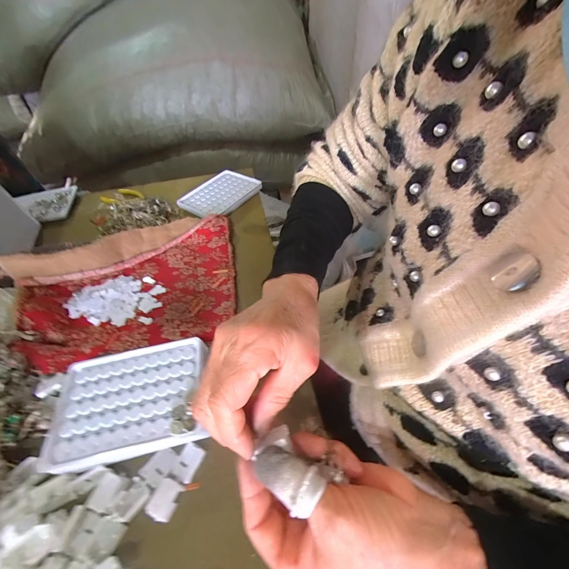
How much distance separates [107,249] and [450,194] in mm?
388

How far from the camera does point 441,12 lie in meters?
0.17

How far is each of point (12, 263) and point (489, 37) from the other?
0.47 m

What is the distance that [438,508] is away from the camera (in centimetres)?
17.3

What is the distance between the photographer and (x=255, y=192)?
50.9 centimetres

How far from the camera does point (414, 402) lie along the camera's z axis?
21.3 cm

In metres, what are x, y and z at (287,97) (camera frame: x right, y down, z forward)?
(0.010, -0.744, 1.086)

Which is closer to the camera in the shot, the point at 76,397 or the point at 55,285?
the point at 76,397

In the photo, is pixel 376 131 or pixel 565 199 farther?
pixel 376 131

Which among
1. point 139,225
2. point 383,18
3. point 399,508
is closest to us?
point 399,508

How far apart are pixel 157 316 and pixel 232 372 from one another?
219 mm

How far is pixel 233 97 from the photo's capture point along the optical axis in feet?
3.53

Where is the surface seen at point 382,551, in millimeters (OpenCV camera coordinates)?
(52, 142, 145)

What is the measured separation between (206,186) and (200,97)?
733 mm

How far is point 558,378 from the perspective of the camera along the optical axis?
131mm

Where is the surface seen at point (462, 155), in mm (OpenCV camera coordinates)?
(108, -78, 166)

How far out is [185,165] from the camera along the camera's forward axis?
1263mm

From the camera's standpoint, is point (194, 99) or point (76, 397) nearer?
point (76, 397)

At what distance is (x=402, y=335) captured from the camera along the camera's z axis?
0.23m

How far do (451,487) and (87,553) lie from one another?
29.4cm

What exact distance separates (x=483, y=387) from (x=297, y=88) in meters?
1.27

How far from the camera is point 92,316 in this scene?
337 mm

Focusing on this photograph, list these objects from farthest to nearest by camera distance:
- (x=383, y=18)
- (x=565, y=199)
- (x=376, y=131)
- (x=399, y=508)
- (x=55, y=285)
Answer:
(x=383, y=18) > (x=55, y=285) > (x=376, y=131) > (x=399, y=508) > (x=565, y=199)
